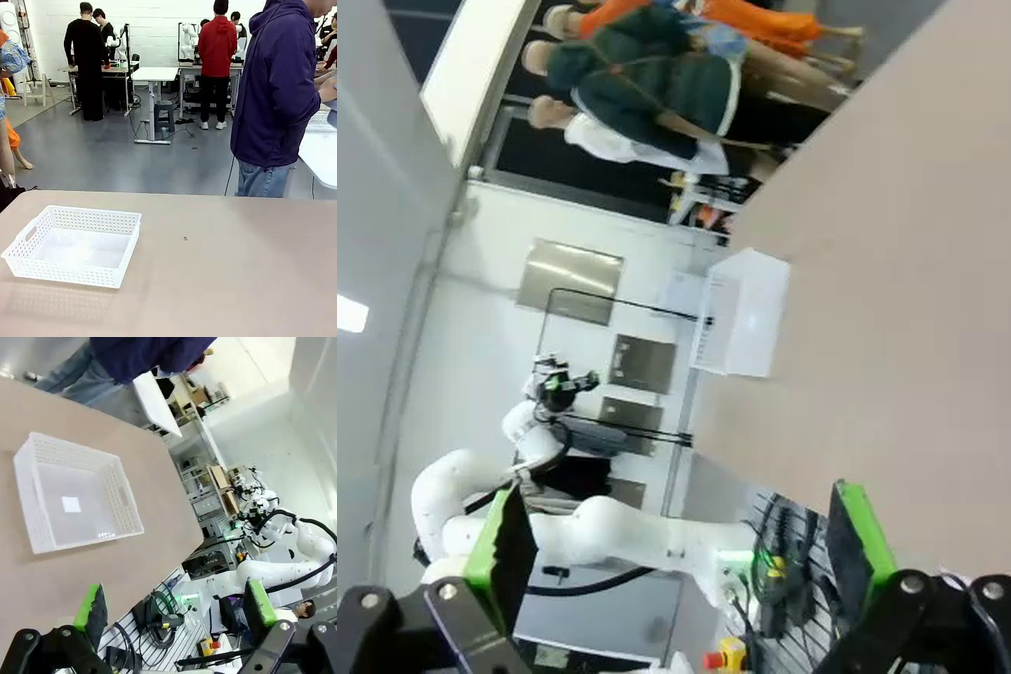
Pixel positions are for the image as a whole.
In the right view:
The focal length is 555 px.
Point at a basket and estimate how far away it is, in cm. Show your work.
Position in the image: (745, 315)
Edges: (730, 374), (754, 250)
Size in the image = sqrt((754 - 730)^2 + (374 - 250)^2) = 126 px
Physical size ≈ 19.9 cm
Depth = focal length * physical size / size in the image = 555 * 19.9 / 126 = 87.7 cm
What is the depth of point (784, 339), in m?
0.858
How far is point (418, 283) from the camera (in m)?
3.946
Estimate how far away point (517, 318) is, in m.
4.274
